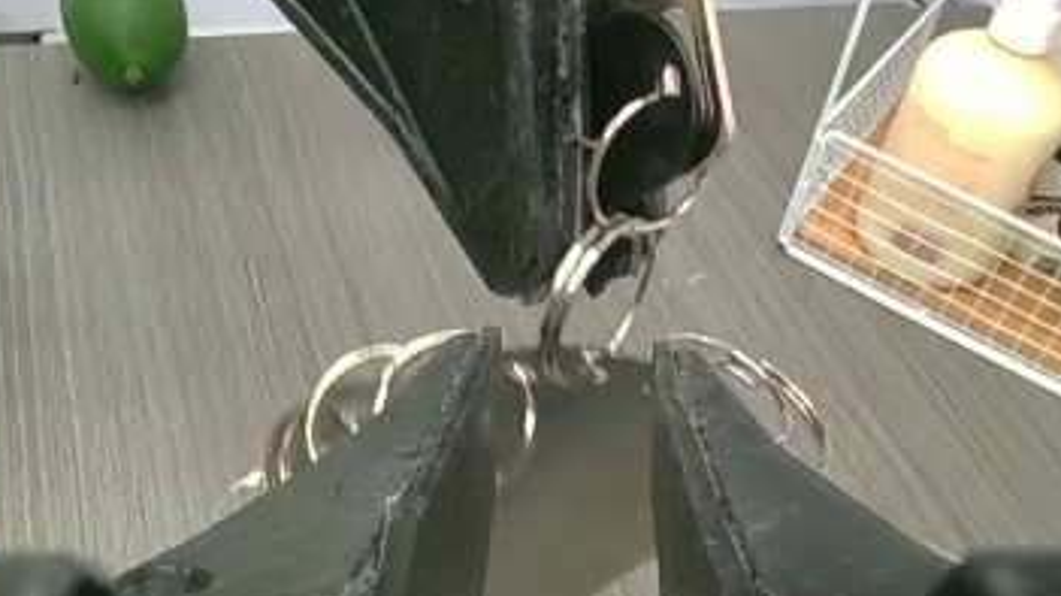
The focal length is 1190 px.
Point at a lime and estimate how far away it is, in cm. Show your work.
Position in the image: (125, 10)
Opposite edges: (61, 19), (185, 19)
Apparent span = 185 - 61 = 124 px
True span ≈ 6.1 cm
Distance from the camera = focal length · true span / apparent span = 1190 · 6.1 / 124 = 58.5 cm
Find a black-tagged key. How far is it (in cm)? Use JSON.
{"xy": [675, 104], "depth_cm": 13.8}
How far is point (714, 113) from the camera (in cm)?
13.5
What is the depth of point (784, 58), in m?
0.79
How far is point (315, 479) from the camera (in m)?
0.10
